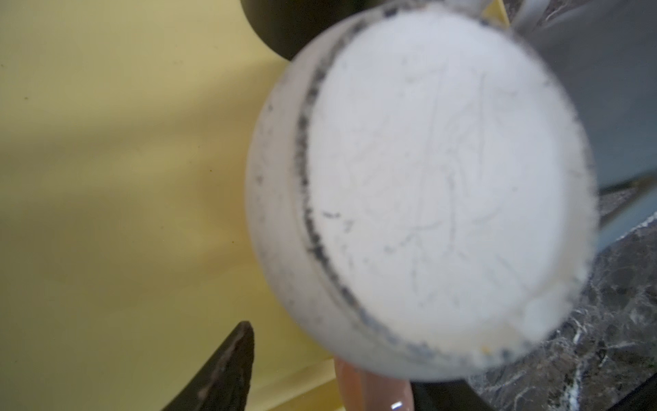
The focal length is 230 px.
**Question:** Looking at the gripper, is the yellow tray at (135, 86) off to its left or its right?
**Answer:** left

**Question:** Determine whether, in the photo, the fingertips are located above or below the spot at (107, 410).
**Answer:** above

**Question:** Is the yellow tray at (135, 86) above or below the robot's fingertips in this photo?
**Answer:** above

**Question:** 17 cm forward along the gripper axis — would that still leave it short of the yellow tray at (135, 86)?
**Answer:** no

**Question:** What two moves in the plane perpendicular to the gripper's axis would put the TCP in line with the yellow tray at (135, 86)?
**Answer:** left by 9.8 cm, then up by 8.6 cm

